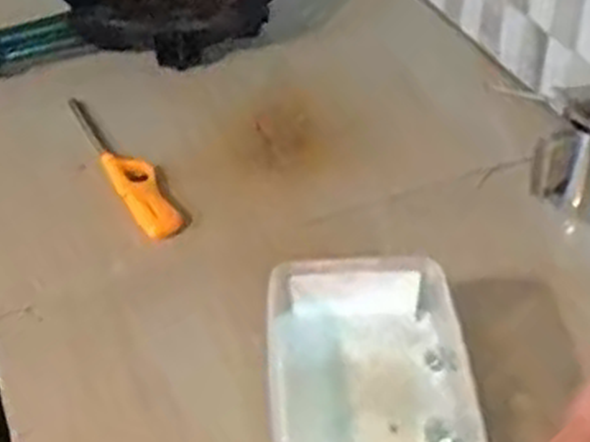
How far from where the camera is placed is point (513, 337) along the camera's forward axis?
74.1cm

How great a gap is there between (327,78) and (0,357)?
0.452 meters

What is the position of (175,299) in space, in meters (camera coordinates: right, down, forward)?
(-0.103, 0.067, 0.790)

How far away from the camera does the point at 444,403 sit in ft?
2.158

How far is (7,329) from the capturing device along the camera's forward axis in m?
0.763

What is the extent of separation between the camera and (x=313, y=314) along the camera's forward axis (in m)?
0.698

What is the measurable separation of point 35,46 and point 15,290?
34.3 centimetres

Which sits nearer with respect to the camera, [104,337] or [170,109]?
[104,337]

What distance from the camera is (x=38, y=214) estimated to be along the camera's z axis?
85.4cm

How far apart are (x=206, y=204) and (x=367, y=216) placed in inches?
5.80

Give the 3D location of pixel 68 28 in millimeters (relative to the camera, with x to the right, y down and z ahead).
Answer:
(-253, -214, 994)

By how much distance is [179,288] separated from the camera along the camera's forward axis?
0.791 m

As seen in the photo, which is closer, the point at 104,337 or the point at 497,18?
the point at 104,337

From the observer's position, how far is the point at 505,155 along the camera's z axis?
0.903m

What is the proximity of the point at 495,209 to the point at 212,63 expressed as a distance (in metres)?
0.356

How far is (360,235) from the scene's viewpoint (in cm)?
83.9

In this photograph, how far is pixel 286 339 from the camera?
27.21 inches

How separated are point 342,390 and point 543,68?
0.409 meters

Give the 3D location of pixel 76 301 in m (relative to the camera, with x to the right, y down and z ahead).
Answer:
(-0.185, 0.069, 0.777)

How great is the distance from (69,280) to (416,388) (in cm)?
30.5
